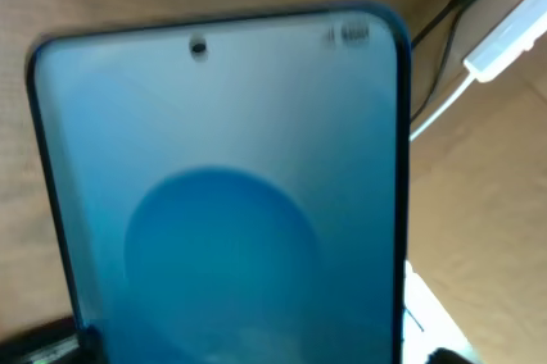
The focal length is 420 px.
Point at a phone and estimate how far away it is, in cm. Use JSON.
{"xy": [222, 123], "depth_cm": 7.9}
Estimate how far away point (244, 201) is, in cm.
8.2
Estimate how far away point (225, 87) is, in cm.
7.7
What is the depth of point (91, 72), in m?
0.08
